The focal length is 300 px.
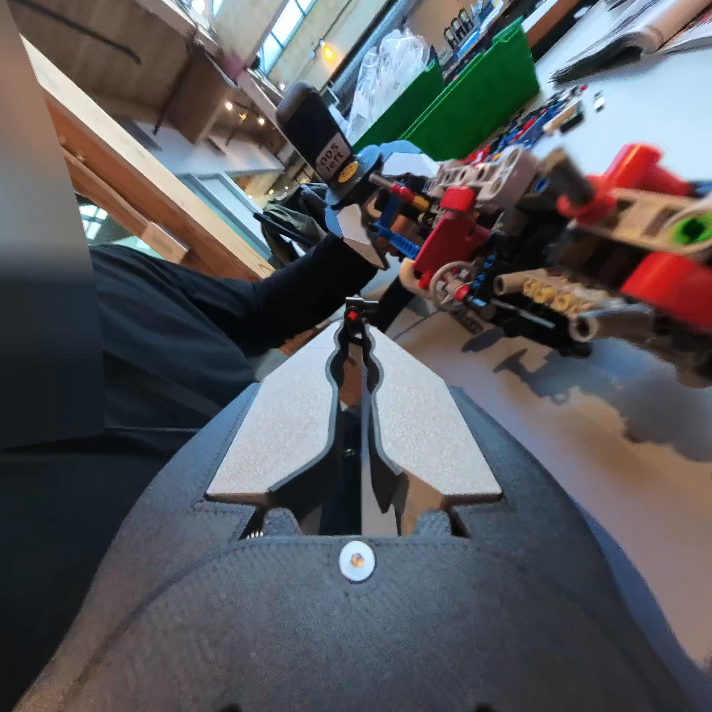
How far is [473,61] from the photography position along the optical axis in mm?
617

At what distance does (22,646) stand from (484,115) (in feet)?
2.590

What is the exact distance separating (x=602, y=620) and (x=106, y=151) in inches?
48.93

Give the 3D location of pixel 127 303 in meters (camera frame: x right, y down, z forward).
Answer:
(-0.227, -0.052, 0.296)

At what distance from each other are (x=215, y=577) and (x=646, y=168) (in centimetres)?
13.3

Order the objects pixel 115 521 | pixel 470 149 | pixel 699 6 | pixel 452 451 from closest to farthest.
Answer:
pixel 452 451, pixel 115 521, pixel 699 6, pixel 470 149

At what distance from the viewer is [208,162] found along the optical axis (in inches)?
186.85

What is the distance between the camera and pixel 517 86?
501 mm

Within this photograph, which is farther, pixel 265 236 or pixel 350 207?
pixel 265 236

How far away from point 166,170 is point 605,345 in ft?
4.182

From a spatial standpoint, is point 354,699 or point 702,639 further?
point 702,639

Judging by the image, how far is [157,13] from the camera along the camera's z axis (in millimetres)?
3064

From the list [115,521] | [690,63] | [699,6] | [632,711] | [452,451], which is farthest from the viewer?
[699,6]

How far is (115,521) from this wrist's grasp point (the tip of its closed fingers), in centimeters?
19.5

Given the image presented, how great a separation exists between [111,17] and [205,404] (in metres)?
4.867

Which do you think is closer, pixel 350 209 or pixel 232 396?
pixel 350 209

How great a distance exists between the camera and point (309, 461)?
70 millimetres

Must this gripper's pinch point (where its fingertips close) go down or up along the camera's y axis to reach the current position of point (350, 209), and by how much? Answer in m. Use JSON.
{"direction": "up", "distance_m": 0.131}

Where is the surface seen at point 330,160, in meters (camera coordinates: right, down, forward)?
(-0.027, -0.205, 0.314)

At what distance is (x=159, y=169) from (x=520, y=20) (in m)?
1.017

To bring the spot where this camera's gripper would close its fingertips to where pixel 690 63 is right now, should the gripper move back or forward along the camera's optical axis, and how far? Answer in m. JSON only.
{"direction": "forward", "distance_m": 0.093}

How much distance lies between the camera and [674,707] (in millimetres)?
39

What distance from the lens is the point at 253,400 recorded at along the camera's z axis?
89 mm

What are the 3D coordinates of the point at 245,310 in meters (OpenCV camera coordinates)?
(-0.171, -0.070, 0.462)

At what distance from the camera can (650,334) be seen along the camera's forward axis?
0.257 ft

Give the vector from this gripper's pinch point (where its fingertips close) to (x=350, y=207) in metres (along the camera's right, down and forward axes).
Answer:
(-0.005, -0.133, 0.142)

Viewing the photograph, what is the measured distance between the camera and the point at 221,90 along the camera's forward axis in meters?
4.380
